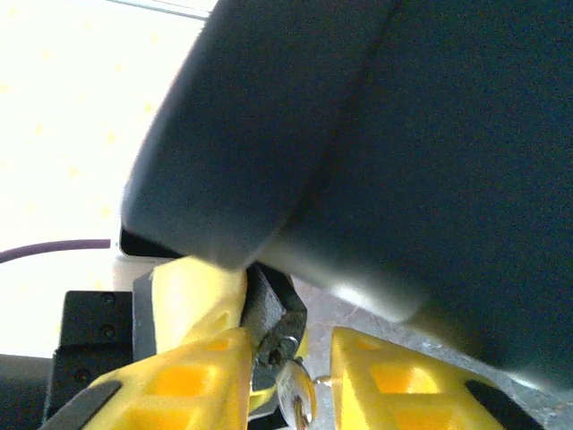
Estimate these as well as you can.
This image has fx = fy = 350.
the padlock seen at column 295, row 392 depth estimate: 8.9 cm
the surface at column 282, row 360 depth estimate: 10.4 cm
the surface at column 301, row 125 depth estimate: 4.8 cm
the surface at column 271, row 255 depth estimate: 6.0 cm
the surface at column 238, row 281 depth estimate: 10.3 cm
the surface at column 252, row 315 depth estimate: 10.1 cm
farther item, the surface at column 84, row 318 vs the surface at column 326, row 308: the surface at column 326, row 308
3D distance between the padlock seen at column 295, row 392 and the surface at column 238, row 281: 3.4 cm
